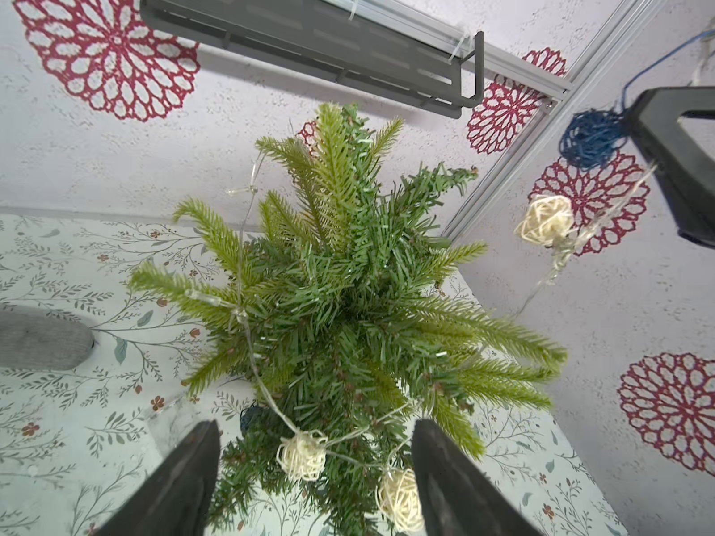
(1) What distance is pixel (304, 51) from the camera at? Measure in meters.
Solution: 0.368 meters
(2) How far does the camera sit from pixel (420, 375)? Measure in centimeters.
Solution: 20.0 centimeters
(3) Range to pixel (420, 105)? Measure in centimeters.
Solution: 48.8 centimeters
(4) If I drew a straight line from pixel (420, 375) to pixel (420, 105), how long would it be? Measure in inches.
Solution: 16.7 inches
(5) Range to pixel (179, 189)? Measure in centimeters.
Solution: 55.0 centimeters
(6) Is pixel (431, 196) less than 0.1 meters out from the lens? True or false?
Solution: false
